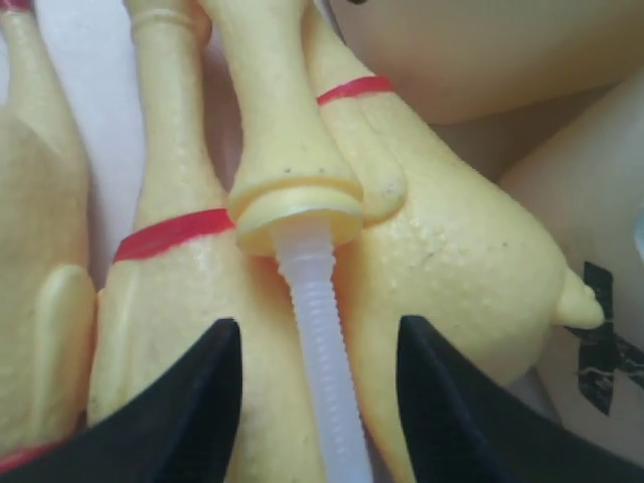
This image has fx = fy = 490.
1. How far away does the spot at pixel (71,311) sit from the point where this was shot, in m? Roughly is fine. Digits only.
0.15
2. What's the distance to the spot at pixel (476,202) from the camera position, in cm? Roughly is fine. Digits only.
16
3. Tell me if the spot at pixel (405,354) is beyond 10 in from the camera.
Nope
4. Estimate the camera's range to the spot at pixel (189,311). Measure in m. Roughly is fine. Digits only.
0.15
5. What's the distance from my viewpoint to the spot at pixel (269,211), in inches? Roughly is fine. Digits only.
5
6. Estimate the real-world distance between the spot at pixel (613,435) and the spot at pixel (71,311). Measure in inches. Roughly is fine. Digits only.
8
